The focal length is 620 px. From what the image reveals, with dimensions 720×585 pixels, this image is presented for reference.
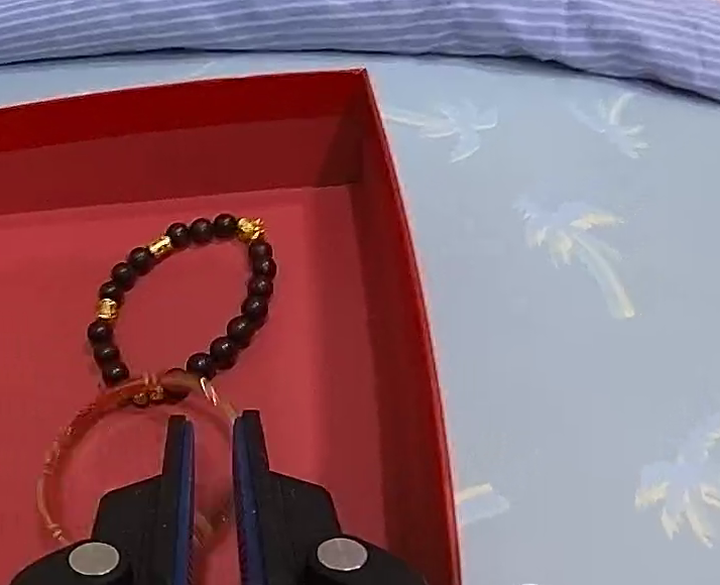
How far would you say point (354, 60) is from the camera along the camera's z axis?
28.5 centimetres

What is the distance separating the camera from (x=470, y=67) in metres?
0.282

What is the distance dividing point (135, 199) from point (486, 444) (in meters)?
0.147

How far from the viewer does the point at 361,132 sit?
0.200m

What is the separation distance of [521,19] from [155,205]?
187 mm

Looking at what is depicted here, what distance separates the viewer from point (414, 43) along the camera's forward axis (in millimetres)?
280

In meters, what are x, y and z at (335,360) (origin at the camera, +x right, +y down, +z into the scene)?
(-0.007, 0.019, 0.179)

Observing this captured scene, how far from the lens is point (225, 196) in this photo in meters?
0.218

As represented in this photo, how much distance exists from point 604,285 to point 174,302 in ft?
0.463

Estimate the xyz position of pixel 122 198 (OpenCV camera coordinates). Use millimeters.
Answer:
(-86, -35, 214)

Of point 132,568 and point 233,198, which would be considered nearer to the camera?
point 132,568

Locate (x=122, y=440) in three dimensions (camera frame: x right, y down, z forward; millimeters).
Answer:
(-64, 41, 160)

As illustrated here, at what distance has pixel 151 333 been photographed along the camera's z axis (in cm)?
18.2

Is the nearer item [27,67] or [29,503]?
[29,503]

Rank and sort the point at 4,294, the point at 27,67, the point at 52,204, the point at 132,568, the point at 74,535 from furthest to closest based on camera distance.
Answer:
the point at 27,67
the point at 52,204
the point at 4,294
the point at 74,535
the point at 132,568

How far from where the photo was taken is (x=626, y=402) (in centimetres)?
17.3

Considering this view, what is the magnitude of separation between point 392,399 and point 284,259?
0.215ft

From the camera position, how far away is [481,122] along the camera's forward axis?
253 millimetres

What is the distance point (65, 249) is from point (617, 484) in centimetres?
19.4

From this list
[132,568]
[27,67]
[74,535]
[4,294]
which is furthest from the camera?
[27,67]

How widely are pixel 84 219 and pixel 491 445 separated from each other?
0.159 m

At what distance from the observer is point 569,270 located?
20.3 centimetres

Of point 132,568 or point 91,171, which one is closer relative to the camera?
point 132,568
